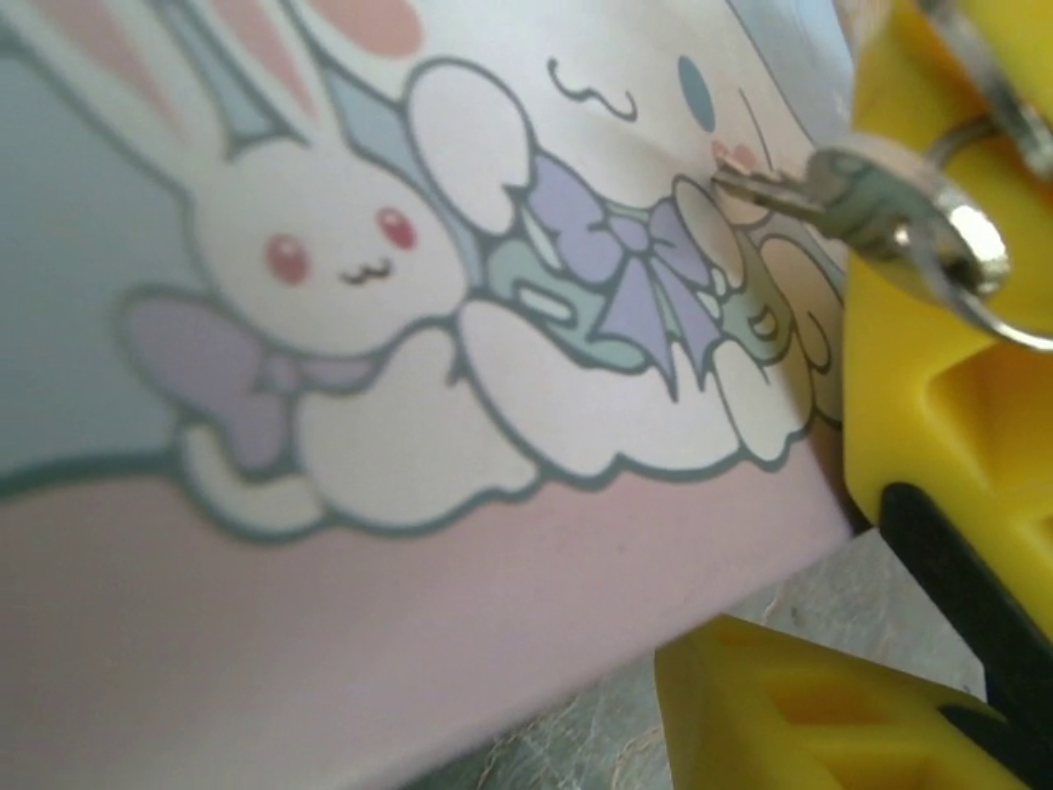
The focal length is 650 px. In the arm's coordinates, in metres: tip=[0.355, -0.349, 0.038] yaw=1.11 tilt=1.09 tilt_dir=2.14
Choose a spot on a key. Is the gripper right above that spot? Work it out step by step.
Key: at (856, 198)
Spot straight below the gripper: (526, 636)
Offset right in the image ≈ -0.029 m (measured in the arm's xy plane; from this camera angle, the point appears right of the landing spot)
Offset up in the image ≈ 0.024 m
Image right, in the arm's axes = (cos(yaw), sin(yaw)) = (cos(1.11), sin(1.11)) = (0.445, 0.896)
Image up, in the arm's axes = (-sin(yaw), cos(yaw)) = (-0.896, 0.445)
Move = offset right · image right + offset up · image up = -0.029 · (0.445, 0.896) + 0.024 · (-0.896, 0.445) = (-0.034, -0.015) m
Goal = tip + move = (0.355, -0.349) + (-0.034, -0.015) = (0.321, -0.364) m
Length of the move = √((-0.034)² + (-0.015)²) = 0.037 m
Lined up (within 0.02 m)? 0.037 ≥ 0.02, so no
